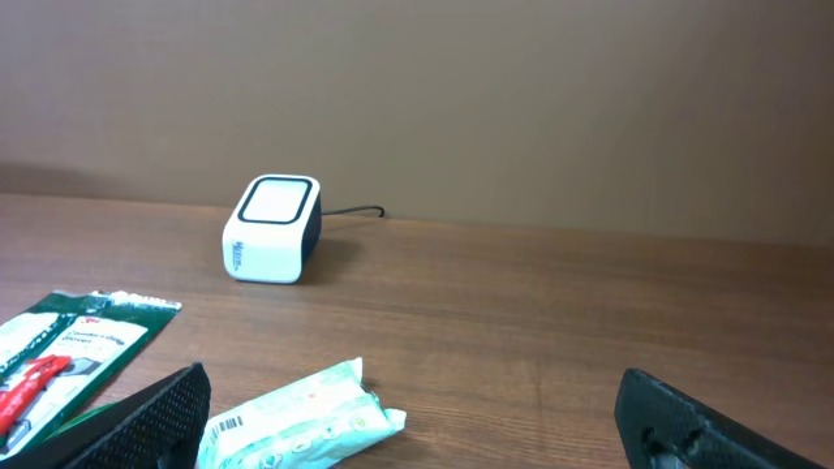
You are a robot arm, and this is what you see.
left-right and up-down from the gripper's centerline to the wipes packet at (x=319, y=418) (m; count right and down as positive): -0.06, +0.15
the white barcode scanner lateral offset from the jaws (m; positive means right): -0.15
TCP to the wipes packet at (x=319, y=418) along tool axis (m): 0.12
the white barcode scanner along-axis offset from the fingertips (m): 0.34
